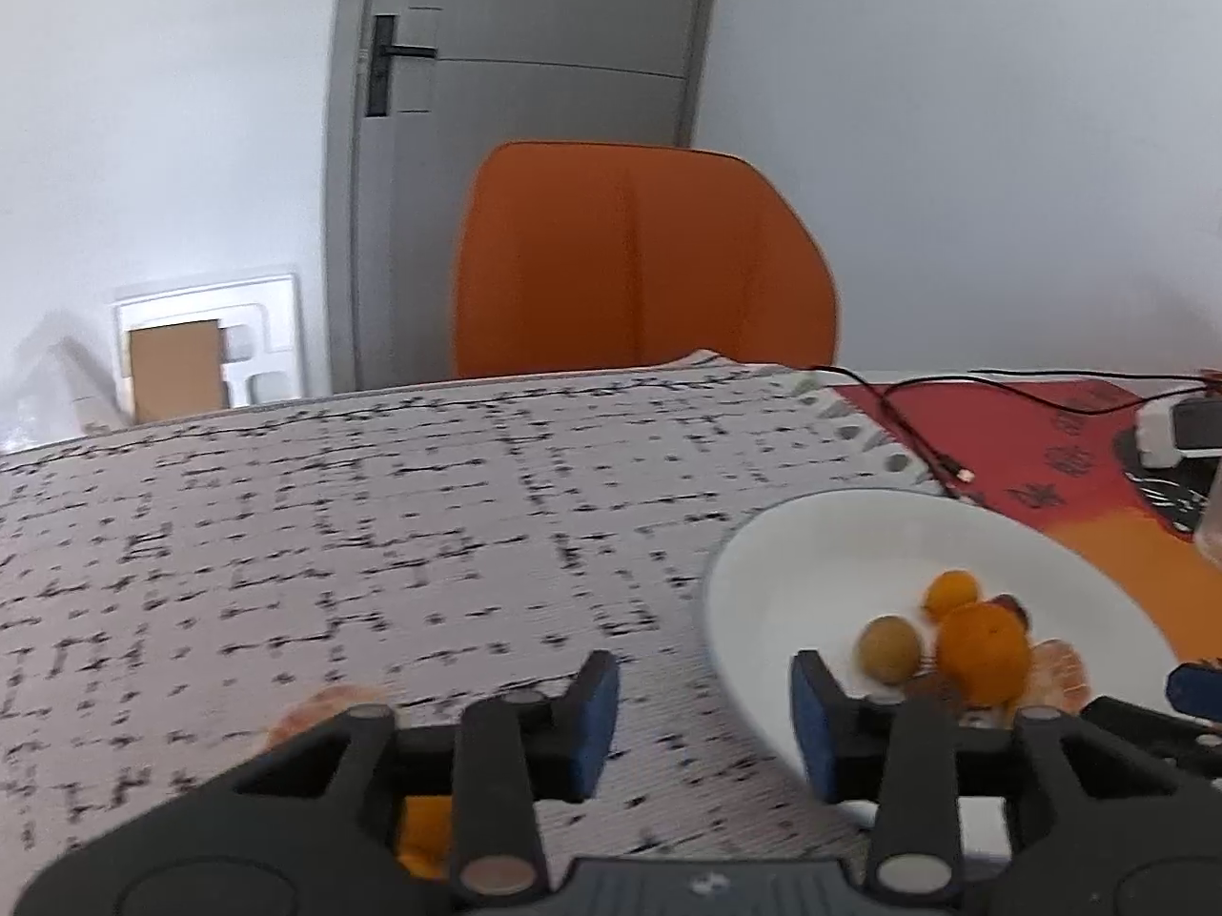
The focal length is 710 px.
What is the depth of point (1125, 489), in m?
0.506
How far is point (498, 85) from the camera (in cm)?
135.2
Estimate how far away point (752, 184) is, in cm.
81.9
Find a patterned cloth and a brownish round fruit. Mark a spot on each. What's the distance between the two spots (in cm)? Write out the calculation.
Patterned cloth: at (155, 587), depth ≈ 24.7 cm
Brownish round fruit: at (886, 647), depth ≈ 26.7 cm
Difference in the image plane ≈ 32.0 cm
Depth difference = 26.7 − 24.7 = 2.0 cm
Distance = √(difference in the image plane² + depth difference²) = √(32.0² + 2.0²) = 32.1 cm
